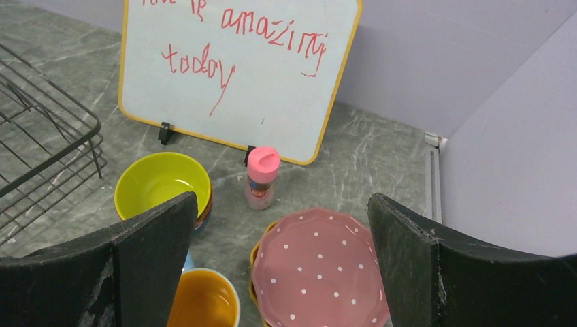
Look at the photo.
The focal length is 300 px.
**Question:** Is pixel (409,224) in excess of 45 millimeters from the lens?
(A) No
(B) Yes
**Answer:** B

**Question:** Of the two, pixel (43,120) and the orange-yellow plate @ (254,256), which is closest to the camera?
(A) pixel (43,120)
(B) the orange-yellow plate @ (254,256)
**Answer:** B

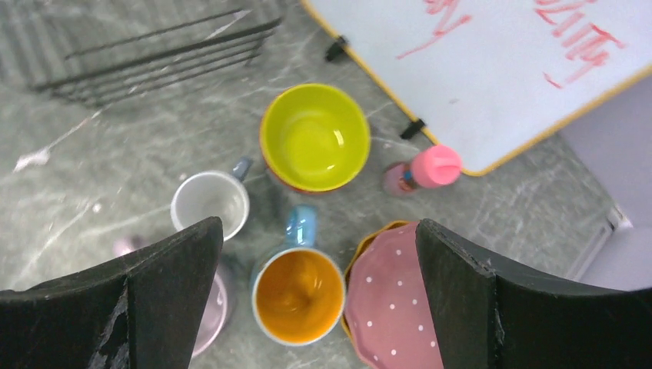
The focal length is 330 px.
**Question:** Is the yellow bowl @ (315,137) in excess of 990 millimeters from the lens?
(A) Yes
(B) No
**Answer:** B

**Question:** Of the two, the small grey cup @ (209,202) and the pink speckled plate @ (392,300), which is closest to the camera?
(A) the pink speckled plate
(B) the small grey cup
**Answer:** B

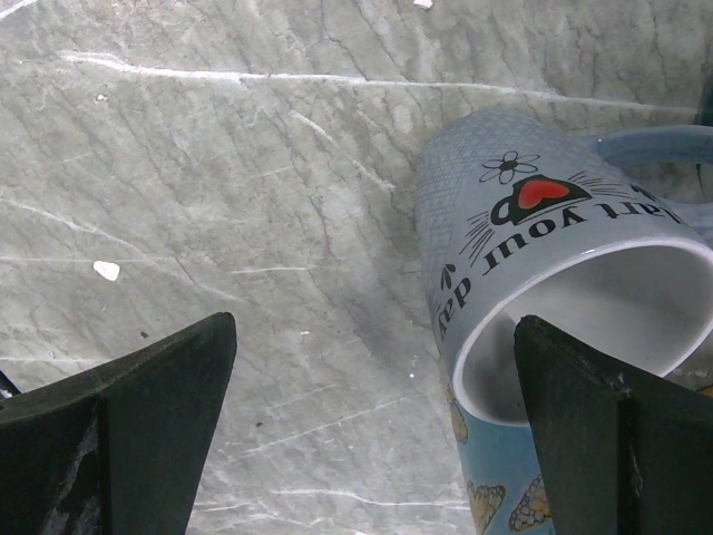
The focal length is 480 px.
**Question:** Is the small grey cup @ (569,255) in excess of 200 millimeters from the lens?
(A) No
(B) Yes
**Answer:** A

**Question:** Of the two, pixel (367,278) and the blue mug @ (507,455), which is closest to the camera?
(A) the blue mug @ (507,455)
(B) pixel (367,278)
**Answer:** A

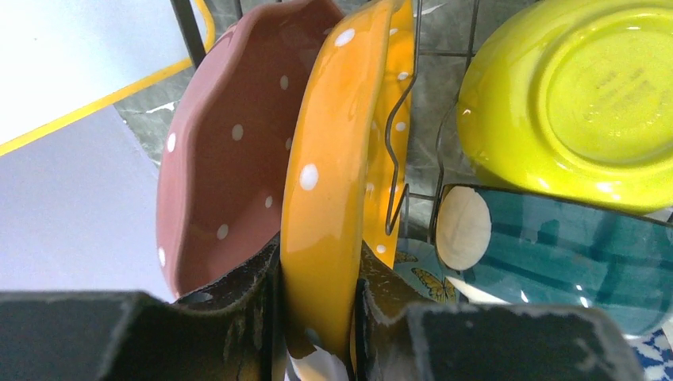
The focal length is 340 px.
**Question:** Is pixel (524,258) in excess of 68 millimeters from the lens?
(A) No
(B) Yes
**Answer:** B

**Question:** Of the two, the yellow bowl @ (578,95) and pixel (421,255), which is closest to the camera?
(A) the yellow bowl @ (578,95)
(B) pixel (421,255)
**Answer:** A

